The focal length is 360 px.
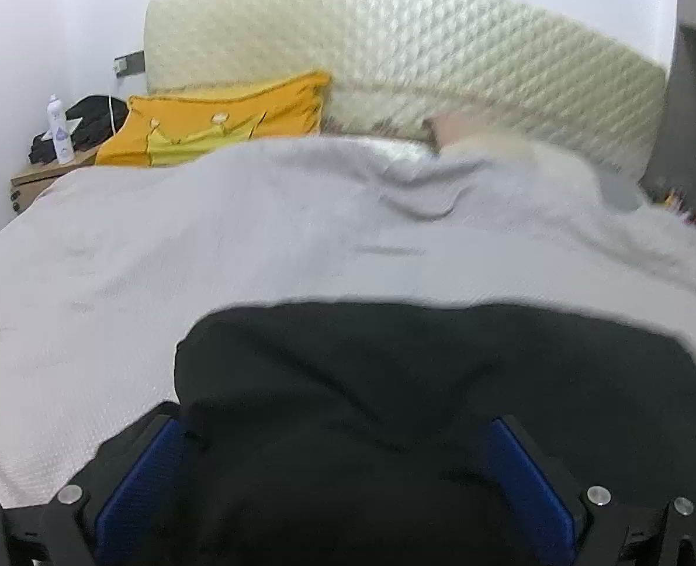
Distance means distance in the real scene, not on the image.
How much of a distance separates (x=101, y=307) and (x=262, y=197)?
0.27m

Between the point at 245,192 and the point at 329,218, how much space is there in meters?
0.13

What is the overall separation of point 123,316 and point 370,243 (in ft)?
1.09

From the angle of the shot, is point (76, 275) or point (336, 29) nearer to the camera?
point (76, 275)

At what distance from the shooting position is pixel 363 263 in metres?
0.46

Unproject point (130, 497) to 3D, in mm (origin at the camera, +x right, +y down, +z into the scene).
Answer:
(-54, 52, 66)

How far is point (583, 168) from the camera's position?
0.74m

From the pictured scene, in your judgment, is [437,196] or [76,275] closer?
[76,275]

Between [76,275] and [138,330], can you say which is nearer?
[138,330]

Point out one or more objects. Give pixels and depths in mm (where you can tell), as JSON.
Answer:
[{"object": "white bottle", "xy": [59, 128], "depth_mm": 731}, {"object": "wooden nightstand", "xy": [28, 181]}, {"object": "large black garment", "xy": [397, 386]}, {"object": "yellow cushion", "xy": [221, 117], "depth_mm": 836}, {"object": "cream quilted headboard", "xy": [426, 47], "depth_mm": 856}, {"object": "grey bedspread", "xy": [163, 257], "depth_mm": 424}]

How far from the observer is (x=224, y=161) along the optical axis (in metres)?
0.55

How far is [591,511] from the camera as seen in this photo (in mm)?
56

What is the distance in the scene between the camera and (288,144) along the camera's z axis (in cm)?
57.5

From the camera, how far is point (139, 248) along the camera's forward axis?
1.445ft

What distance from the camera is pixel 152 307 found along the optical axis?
1.207 ft

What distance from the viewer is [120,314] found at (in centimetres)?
35.9

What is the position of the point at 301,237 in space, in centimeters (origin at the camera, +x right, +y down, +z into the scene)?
(-6.1, -6.0, 46.7)

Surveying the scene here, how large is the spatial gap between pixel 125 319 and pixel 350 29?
37.03 inches
